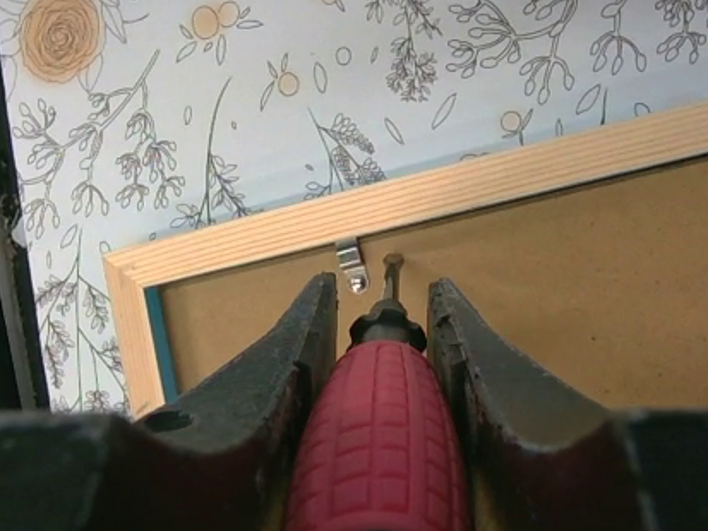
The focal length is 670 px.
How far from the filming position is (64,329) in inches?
10.76

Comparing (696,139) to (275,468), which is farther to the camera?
(696,139)

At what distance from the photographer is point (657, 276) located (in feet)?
0.648

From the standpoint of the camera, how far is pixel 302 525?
81 millimetres

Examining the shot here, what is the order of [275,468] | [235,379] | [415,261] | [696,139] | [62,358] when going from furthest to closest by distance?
[62,358] → [415,261] → [696,139] → [235,379] → [275,468]

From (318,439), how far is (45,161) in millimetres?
227

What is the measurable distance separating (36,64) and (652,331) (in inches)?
9.92

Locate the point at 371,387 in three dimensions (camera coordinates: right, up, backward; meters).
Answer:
(0.003, -0.018, -0.103)

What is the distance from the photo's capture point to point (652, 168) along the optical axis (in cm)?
19.6

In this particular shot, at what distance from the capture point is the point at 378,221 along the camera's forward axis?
0.213m

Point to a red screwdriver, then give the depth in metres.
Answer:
(369,470), 0.085 metres

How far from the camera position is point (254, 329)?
0.238 m

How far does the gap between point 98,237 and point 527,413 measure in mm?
226

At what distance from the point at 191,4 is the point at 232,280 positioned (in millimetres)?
107

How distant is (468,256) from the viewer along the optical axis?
215mm

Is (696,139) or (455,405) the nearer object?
(455,405)

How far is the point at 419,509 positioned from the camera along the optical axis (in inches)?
3.17

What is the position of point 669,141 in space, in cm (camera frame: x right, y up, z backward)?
(9.1, 3.6, -18.6)

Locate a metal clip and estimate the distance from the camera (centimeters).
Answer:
(350,257), 22.4 centimeters
